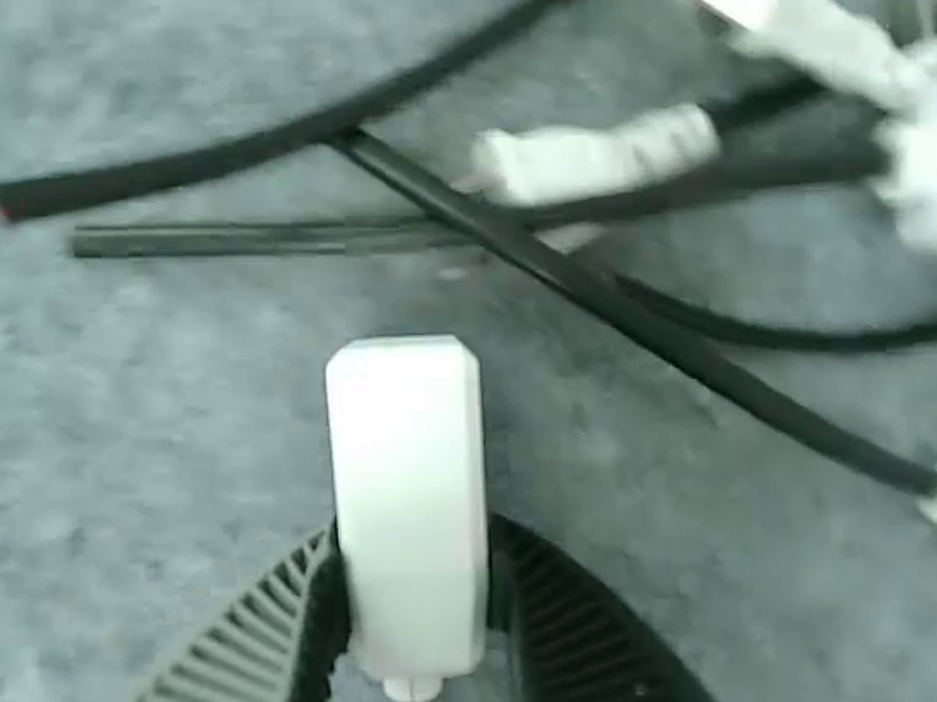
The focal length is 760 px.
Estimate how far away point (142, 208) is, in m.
0.129
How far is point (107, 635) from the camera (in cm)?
13.1
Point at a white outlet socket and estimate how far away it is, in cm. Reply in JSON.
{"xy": [401, 440], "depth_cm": 10.8}
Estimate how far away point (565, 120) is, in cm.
13.8
